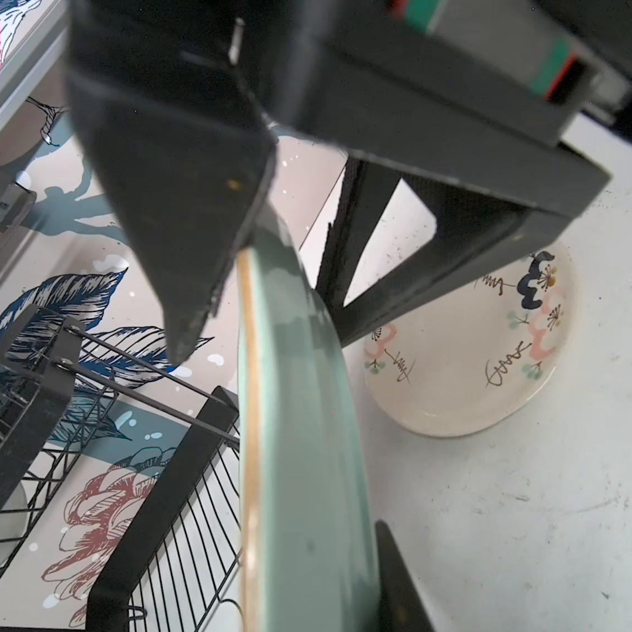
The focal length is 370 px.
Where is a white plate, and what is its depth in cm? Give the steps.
Pixel: (458, 363)
Edge pixels: (378, 404), (575, 308)
Size in pixels = √((575 - 378)² + (404 - 308)²) = 219 px
Real size ≈ 17.1 cm
Depth = focal length · real size / size in pixels = 370 · 17.1 / 219 = 28.9 cm
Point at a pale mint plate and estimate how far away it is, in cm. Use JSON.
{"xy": [307, 591], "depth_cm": 5.8}
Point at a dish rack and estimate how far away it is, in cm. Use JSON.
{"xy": [163, 587], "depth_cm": 44.4}
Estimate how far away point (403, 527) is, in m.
0.291
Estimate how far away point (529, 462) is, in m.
0.251
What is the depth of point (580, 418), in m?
0.243
